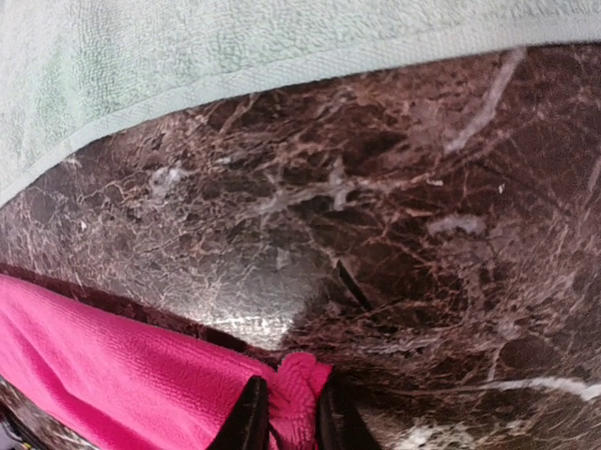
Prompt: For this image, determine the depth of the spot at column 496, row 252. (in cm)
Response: 7.0 cm

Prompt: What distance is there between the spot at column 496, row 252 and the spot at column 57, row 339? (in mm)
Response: 199 mm

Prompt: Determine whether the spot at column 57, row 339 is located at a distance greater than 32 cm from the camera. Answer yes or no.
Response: no

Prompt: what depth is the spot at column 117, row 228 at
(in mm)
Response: 113 mm

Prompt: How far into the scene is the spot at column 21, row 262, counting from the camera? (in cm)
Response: 15.7 cm

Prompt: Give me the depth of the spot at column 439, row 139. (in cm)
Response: 7.0 cm

